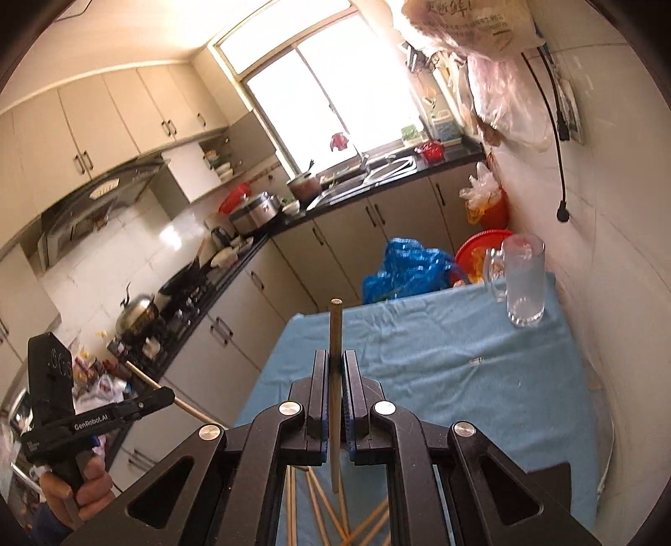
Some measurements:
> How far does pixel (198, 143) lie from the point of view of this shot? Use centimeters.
153 cm.
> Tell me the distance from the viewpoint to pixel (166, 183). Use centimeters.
137 cm.
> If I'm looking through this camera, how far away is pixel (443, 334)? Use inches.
18 in.
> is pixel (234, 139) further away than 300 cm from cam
No.
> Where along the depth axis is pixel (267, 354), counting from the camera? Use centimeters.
148 cm.
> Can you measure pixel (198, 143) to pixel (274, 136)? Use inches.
25 in.
